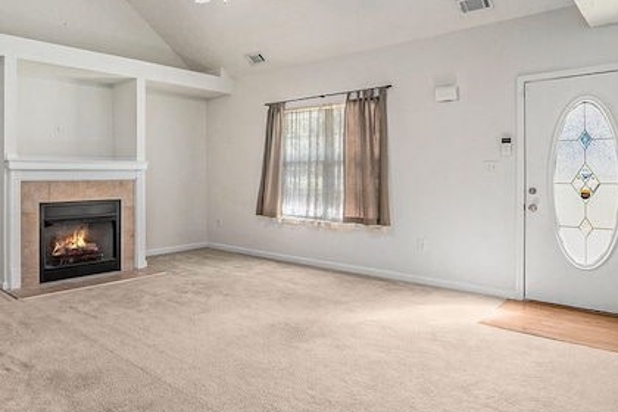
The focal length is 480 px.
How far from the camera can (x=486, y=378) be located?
10.3 feet

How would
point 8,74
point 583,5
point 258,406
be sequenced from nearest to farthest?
1. point 258,406
2. point 583,5
3. point 8,74

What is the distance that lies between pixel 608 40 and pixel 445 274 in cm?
264

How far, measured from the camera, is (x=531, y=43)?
4.76 m

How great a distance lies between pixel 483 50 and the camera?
5017mm

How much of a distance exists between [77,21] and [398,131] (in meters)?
4.20

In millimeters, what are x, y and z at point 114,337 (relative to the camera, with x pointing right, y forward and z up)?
(-1454, 3496, -977)

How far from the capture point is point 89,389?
2.67 m

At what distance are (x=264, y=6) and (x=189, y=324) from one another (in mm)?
3667

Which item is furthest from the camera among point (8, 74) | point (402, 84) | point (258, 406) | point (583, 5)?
point (402, 84)

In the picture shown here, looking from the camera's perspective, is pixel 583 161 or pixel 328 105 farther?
pixel 328 105

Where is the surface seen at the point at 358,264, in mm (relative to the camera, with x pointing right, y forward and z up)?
(570, 6040, -692)

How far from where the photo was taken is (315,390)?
2.83 m

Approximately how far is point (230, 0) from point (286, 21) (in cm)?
71

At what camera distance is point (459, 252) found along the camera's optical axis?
532 centimetres

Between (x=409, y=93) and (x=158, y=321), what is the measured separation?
11.9ft

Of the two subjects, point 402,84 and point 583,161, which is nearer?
point 583,161

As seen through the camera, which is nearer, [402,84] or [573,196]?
[573,196]

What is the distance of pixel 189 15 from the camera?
19.4 ft

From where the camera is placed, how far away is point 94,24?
19.0 feet

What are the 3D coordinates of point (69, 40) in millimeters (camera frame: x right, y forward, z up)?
(-3005, 5575, 2079)

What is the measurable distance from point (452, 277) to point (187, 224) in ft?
13.0

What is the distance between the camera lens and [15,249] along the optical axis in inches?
186
